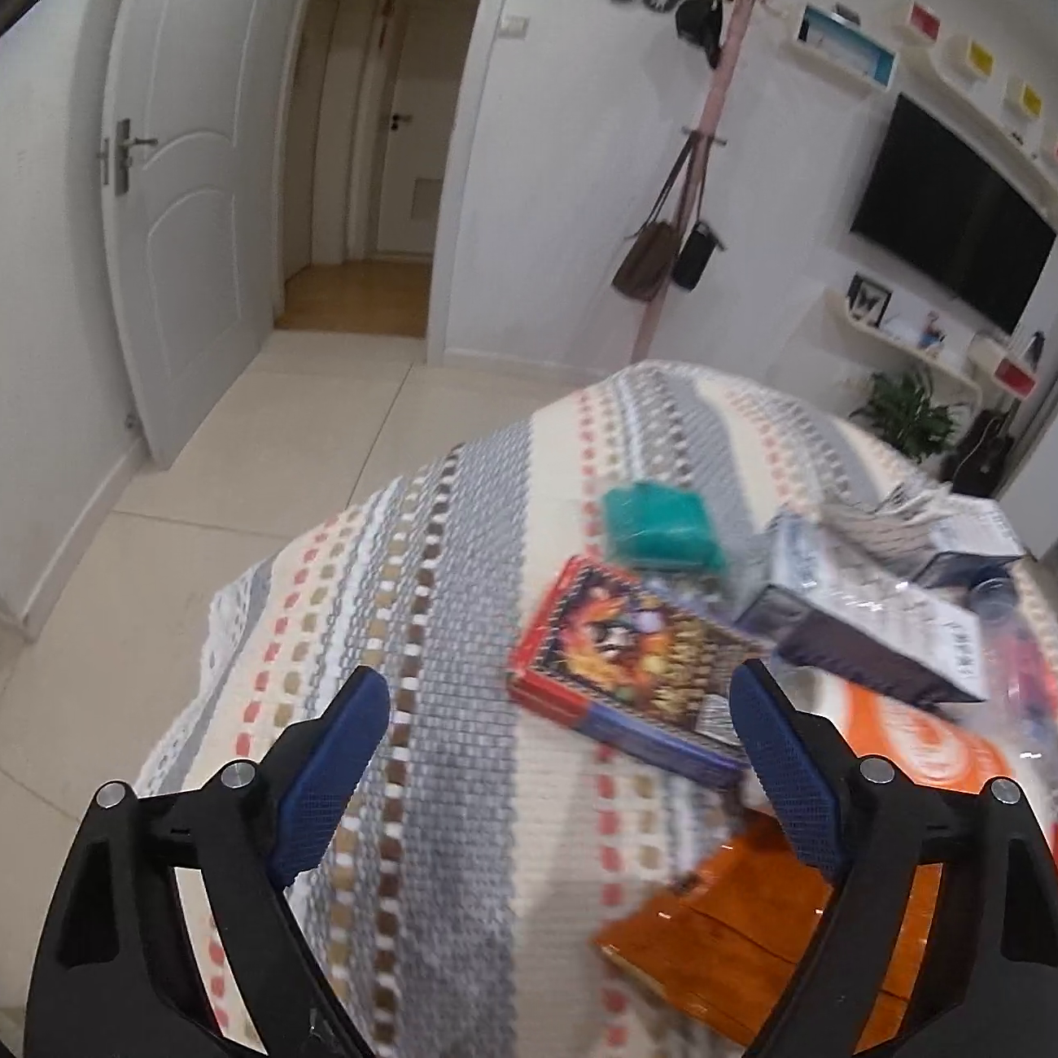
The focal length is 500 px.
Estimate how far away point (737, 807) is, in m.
0.154
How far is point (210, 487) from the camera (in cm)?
112.6
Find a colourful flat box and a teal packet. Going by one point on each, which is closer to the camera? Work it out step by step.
Colourful flat box: pixel (636, 659), depth: about 16.8 cm
Teal packet: pixel (655, 522), depth: about 20.9 cm
Depths: 16.8 < 20.9
Closer: colourful flat box
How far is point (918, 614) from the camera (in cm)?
18.8
